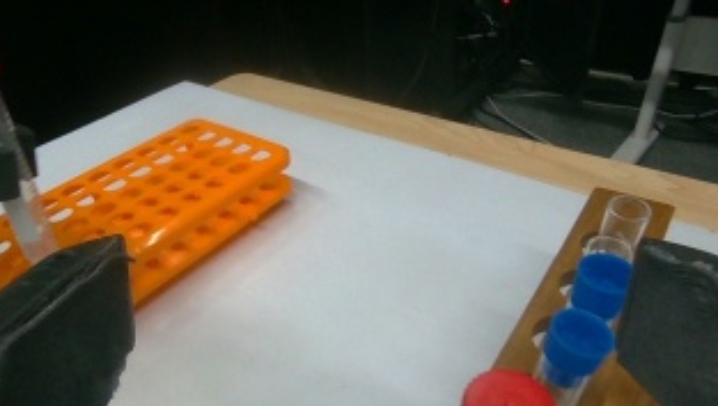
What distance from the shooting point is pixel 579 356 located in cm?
13.4

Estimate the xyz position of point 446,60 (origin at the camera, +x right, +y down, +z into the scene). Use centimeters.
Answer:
(27.4, -45.2, 163.6)

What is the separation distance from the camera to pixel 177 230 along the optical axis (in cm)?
32.0

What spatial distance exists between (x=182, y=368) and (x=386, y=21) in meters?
1.44

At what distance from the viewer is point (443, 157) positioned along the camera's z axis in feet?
1.50

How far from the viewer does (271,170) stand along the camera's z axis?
0.38m

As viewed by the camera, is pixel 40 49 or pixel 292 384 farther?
pixel 40 49

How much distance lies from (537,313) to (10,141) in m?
0.22

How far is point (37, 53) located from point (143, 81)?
29.8cm

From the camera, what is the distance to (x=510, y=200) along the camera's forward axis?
397 mm

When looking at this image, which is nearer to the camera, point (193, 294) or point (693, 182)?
point (193, 294)

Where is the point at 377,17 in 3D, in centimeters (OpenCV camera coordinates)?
(5.2, -56.6, 155.5)

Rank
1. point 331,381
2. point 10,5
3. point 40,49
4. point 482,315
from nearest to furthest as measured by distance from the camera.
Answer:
point 331,381 < point 482,315 < point 10,5 < point 40,49

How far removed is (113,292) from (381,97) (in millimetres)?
1666

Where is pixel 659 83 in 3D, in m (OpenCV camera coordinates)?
(0.863, -0.342, 1.515)

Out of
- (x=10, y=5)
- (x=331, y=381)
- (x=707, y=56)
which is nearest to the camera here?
(x=331, y=381)

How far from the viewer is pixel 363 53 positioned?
64.17 inches

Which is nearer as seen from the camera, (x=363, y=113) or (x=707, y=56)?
(x=363, y=113)

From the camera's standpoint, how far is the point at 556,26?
1776 mm

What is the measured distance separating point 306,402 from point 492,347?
109 mm

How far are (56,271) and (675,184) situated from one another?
1.571 feet

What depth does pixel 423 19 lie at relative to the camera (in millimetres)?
1520

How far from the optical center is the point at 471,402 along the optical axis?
4.45 inches
